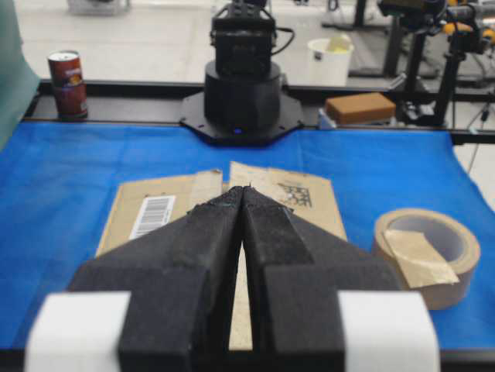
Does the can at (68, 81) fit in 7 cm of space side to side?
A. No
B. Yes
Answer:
B.
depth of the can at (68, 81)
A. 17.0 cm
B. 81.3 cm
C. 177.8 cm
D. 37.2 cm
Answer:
B.
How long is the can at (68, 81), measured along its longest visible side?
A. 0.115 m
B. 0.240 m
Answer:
A.
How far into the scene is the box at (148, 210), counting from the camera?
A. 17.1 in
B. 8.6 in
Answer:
A.
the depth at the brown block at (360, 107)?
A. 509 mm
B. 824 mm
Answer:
B.
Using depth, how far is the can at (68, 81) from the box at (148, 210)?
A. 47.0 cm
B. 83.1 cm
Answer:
A.
